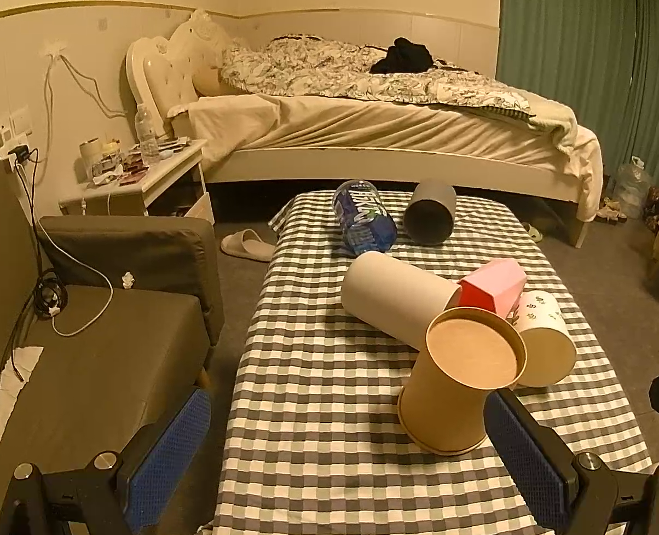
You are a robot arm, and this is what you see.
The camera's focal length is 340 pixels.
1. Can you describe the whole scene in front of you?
Several containers, including cups, cylinders and a pink object, are gathered on a surface covered with a checkered cloth, some standing and some lying on their sides. Behind it is a bed with a patterned quilt and a cluttered bedside table, with a dark sofa to the left and green curtains to the right. Your two gripper fingers with blue pads are visible at the bottom of the view.
2. how far away is the checkered bench @ column 326, row 495 from the camera in this shot
20 centimeters
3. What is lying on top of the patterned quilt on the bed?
A bundle of black cloth
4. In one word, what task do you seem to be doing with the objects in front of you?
Grasping
5. Which is nearest the camera out of the brown paper cup @ column 455, row 385 and the pink box @ column 493, row 287?
the brown paper cup
6. How far back from the lens is the white leaf-printed cup @ column 545, row 344?
24 centimeters
